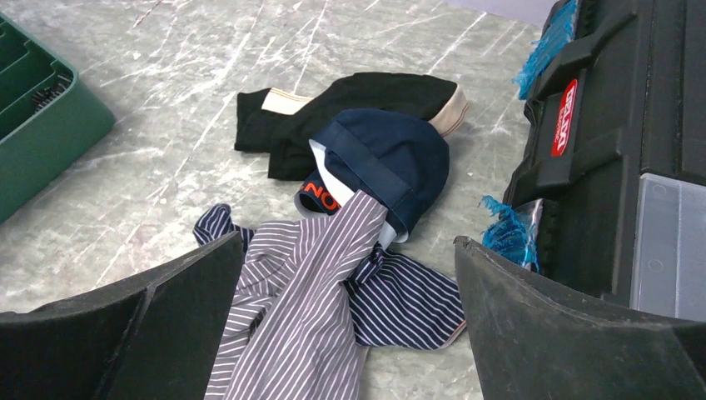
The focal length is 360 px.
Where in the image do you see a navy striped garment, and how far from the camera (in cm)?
(408, 304), 34.3 cm

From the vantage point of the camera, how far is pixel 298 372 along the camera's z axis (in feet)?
0.995

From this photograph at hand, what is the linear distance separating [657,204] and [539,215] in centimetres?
7.3

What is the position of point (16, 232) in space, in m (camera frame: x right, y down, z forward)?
(-0.411, 0.041, 0.428)

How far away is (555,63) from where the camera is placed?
1.017 ft

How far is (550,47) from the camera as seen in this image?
339 millimetres

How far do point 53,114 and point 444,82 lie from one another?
0.440 m

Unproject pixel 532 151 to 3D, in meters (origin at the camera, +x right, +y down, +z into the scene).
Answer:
(0.151, -0.041, 0.313)

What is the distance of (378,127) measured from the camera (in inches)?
14.69

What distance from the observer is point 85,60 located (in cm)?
54.0

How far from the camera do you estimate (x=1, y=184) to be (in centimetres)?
40.3

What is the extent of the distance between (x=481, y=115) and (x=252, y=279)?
0.338 meters

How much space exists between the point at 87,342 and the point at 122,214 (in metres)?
0.433

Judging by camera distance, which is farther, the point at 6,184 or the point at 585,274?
the point at 6,184

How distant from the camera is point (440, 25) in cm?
52.9

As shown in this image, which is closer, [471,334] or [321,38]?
[471,334]

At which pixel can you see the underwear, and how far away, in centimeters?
(304, 325), 31.6 centimeters

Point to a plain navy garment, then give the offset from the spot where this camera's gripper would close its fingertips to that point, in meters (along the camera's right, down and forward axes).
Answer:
[392, 151], offset (0.039, -0.066, 0.219)

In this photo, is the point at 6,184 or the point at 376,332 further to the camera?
the point at 6,184

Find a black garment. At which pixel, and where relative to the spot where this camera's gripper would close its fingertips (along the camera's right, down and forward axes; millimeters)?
(365, 92), offset (13, -144, 277)

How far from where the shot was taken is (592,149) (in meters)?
0.222
